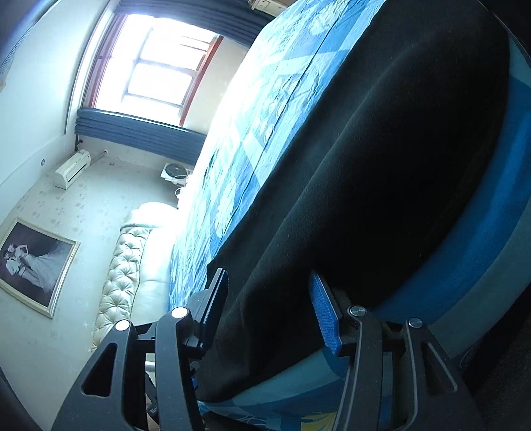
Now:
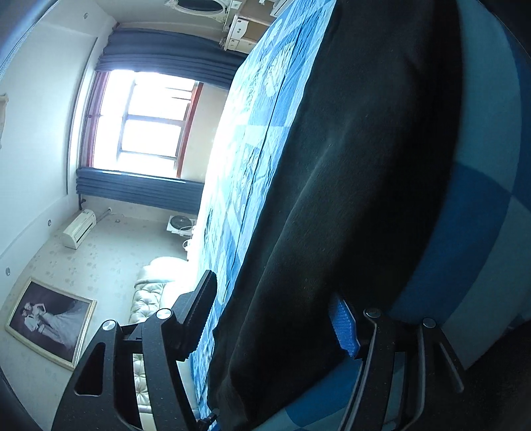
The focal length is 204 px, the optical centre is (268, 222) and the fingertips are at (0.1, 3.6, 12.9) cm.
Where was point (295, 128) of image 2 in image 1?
[358, 44]
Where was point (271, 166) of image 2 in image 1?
[320, 81]
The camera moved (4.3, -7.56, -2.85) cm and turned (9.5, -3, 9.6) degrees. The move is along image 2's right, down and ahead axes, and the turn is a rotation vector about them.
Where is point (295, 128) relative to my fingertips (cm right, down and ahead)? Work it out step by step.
Same point in image 1: (358, 44)
Lens distortion: too large to triangulate
Estimated depth: about 16.8 cm
Right of the camera: about 2.5 cm
Down from the camera: about -8.4 cm
Offset = (right, down, depth) - fingertips = (2.5, -8.4, 16.8) - (0.1, 3.6, 12.9) = (2.4, -12.0, 3.9) cm
Between the fingers? no
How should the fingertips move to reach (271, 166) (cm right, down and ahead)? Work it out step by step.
Same point in image 1: (320, 81)
Lens distortion: too large to triangulate
Estimated depth: about 25.0 cm
Right of the camera: about 0.4 cm
Down from the camera: about -7.1 cm
Offset = (right, down, depth) - fingertips = (0.4, -7.1, 25.0) - (0.1, 3.6, 12.9) = (0.3, -10.7, 12.1) cm
Between the fingers? no
